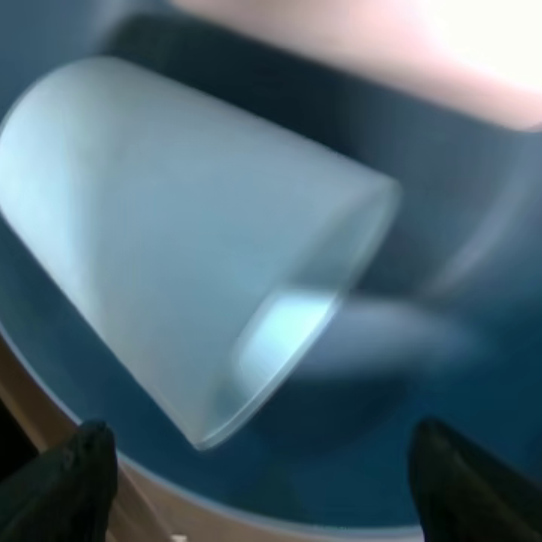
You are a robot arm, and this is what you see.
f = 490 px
the light-blue cup z distance from camera: 9.6 centimetres.
the blue plate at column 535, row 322 z distance from camera: 12.6 centimetres.
the light-blue cup left or right of hand: Left.
